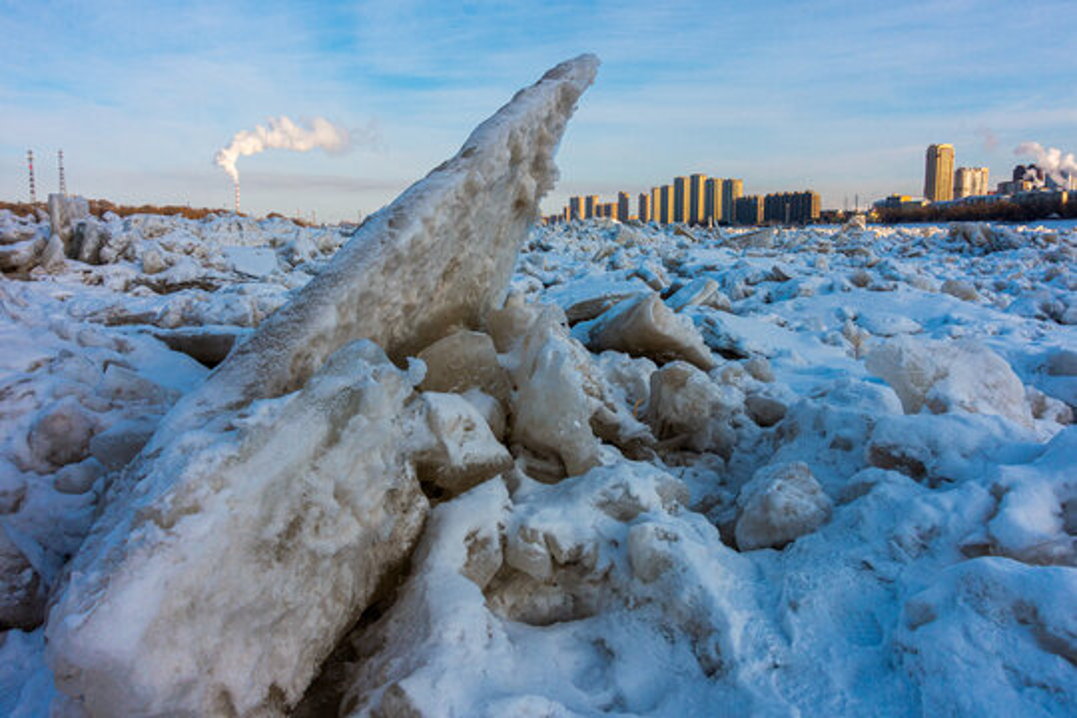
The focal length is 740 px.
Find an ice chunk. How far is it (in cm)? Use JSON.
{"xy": [413, 256], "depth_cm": 182.8}
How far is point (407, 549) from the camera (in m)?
1.72
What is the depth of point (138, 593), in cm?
161.9
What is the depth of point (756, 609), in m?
1.69
